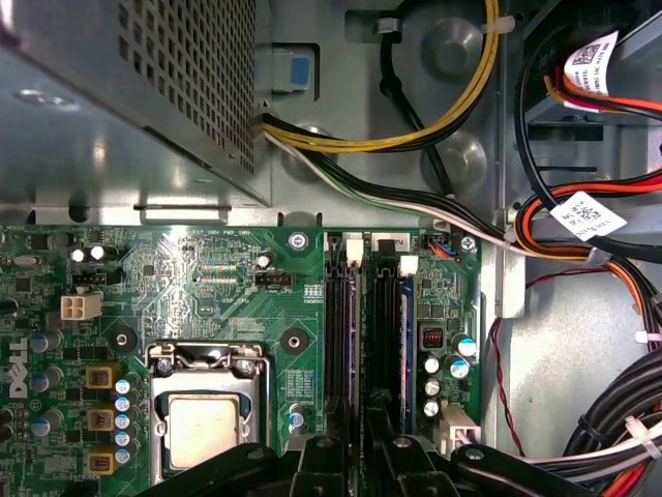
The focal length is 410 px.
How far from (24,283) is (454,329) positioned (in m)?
0.19

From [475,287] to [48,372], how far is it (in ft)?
0.61

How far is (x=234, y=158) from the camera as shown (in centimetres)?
12.0

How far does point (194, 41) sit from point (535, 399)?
0.20 m

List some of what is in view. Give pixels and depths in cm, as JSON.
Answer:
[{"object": "motherboard", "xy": [208, 281], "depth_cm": 17.7}]

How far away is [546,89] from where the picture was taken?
0.475 feet

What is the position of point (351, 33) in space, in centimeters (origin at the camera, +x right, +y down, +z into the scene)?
(1.0, -10.0, 18.5)

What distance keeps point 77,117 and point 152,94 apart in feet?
0.04

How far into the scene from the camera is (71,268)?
177 millimetres

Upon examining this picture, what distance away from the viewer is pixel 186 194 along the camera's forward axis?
141 mm

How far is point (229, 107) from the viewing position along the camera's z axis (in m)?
0.11

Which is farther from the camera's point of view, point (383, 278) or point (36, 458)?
point (36, 458)

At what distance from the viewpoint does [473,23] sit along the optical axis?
0.18 meters

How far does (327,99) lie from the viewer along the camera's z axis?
18.5 cm

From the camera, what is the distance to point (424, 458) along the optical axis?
96mm

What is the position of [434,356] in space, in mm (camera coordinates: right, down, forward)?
(43, 42, 168)

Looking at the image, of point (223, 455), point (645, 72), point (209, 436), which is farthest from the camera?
point (209, 436)

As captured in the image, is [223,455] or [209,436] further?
[209,436]
